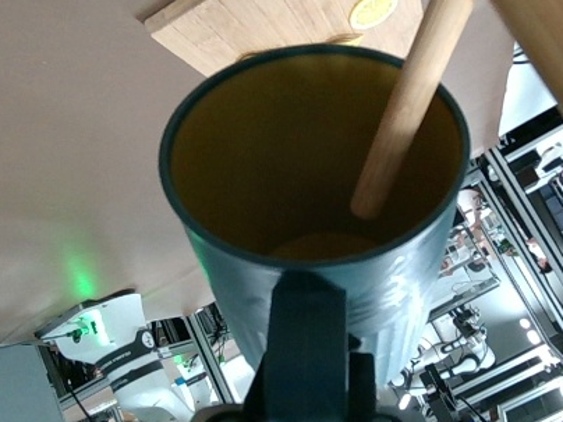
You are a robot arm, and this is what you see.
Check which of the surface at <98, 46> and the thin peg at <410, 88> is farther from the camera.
the surface at <98, 46>
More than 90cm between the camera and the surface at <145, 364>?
yes
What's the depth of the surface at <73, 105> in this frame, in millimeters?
around 532mm
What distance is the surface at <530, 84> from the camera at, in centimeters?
around 120cm
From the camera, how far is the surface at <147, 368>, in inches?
around 47in
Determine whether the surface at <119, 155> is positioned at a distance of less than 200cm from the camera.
yes
